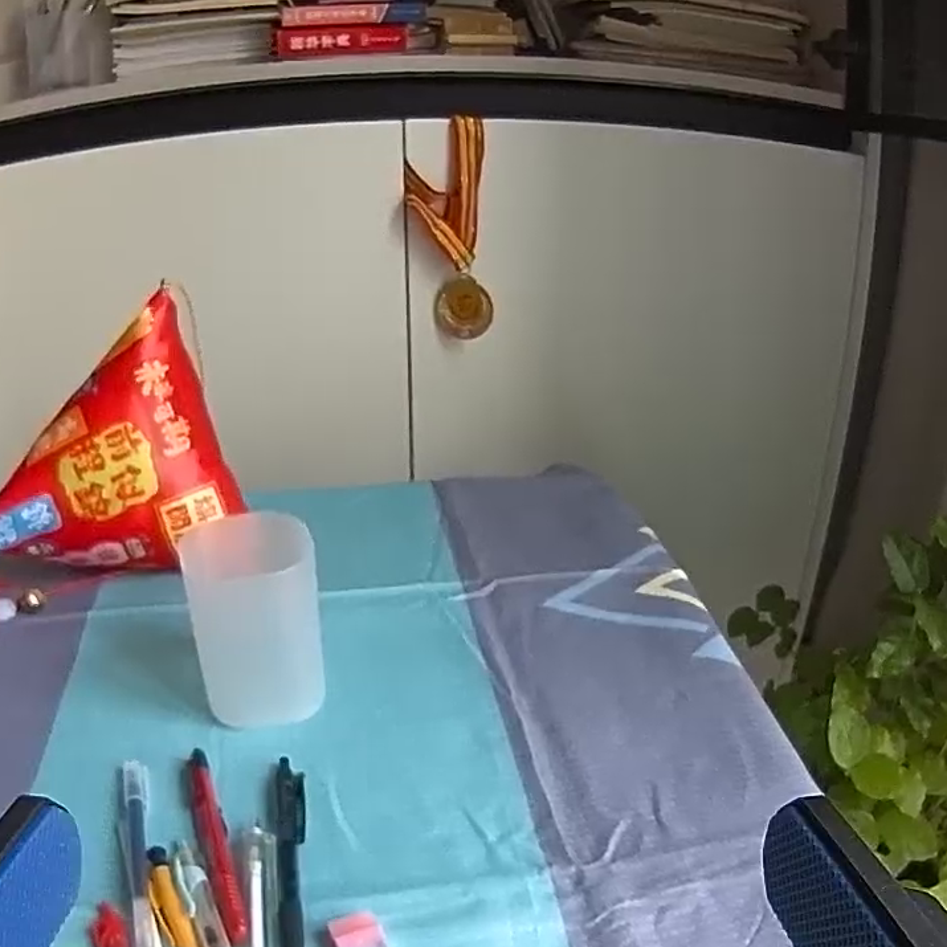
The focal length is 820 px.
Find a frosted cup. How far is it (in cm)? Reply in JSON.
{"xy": [253, 620], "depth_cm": 39.2}
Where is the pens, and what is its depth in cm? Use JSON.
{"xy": [207, 931], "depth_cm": 30.1}
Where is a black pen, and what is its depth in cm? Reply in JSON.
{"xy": [289, 878], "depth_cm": 33.1}
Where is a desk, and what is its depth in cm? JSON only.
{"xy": [564, 719], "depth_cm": 43.1}
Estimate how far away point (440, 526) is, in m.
0.621
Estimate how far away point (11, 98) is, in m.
0.736
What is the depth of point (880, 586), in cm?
93.2
